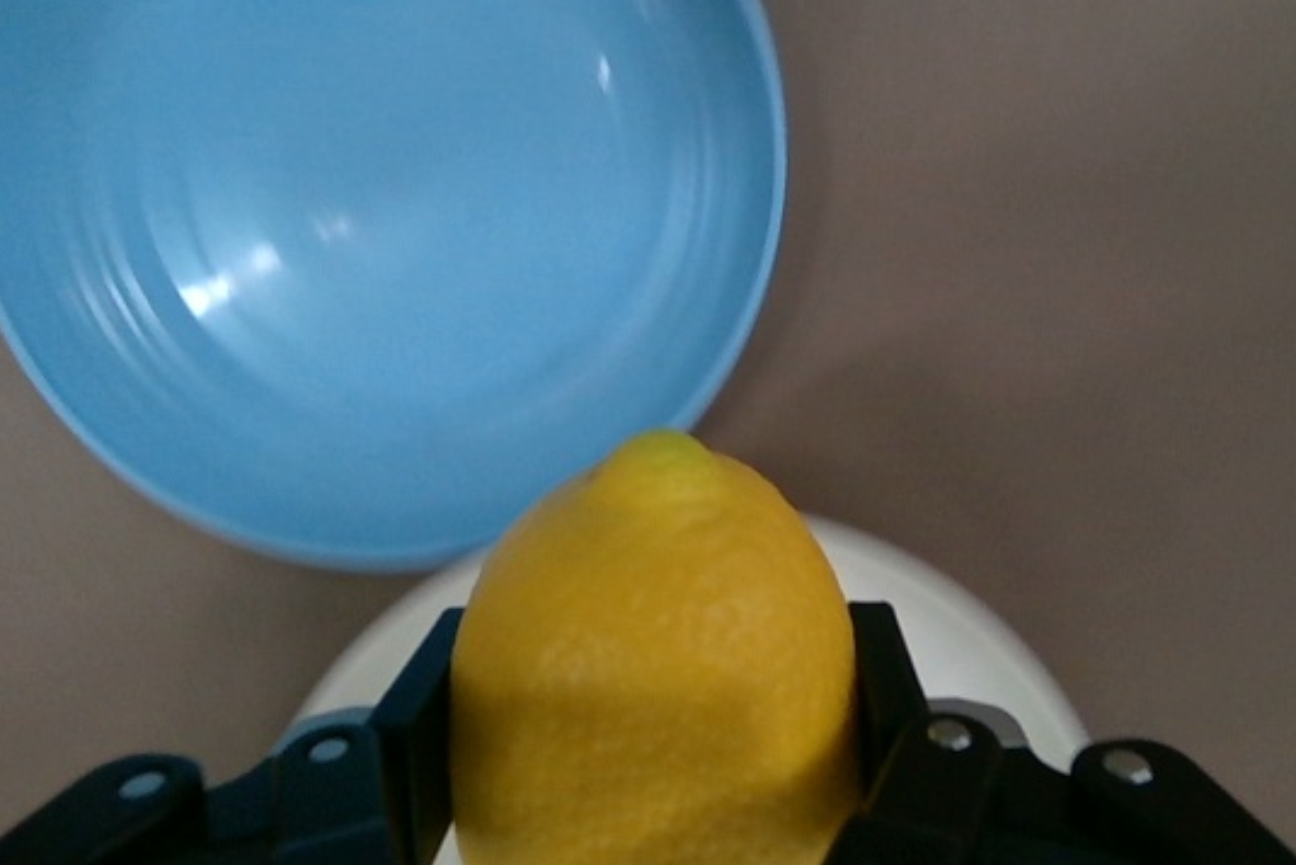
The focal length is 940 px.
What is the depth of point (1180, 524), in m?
0.258
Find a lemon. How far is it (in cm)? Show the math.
Position in the image: (655, 662)
Edge pixels: (454, 655), (851, 655)
Span in pixels = 851 - 454 = 397 px
Physical span: about 5.8 cm
Distance = focal length * physical span / span in pixels = 940 * 5.8 / 397 = 13.7 cm
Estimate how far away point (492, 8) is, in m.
0.234
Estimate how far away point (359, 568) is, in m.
0.245
